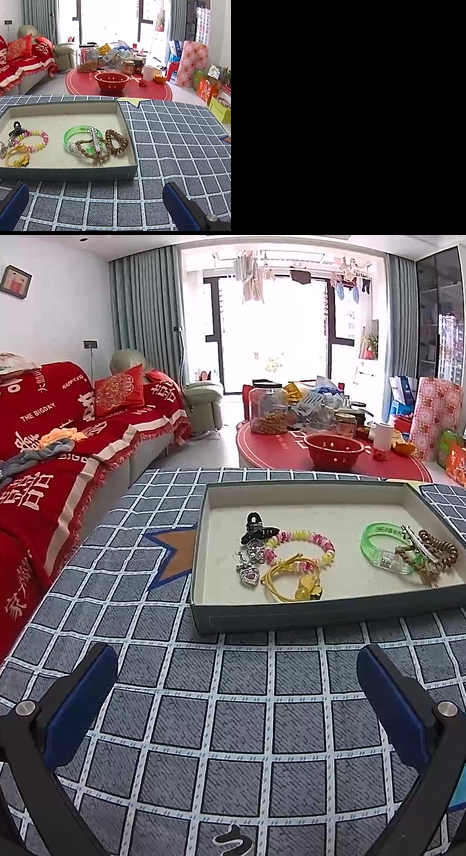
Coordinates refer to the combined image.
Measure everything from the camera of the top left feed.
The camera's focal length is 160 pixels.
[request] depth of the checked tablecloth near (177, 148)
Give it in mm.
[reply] 308
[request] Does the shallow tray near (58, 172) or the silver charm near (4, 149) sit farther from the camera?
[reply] silver charm
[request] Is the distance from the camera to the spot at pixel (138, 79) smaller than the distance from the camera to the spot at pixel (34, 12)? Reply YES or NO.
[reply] YES.
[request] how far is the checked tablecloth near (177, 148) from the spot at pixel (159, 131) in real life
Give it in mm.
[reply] 62
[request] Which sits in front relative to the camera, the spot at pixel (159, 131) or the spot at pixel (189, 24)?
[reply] spot at pixel (159, 131)
